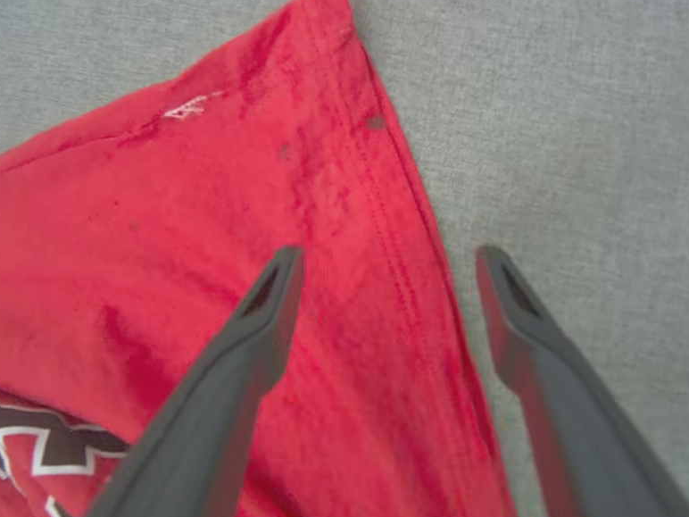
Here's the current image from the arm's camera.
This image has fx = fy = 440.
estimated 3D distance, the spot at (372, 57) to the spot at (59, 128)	0.138 m
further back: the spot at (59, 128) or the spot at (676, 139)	the spot at (59, 128)
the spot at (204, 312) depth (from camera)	0.178 m
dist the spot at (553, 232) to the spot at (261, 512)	0.149 m
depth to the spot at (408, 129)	0.171 m
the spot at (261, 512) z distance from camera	0.164 m
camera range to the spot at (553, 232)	0.160 m
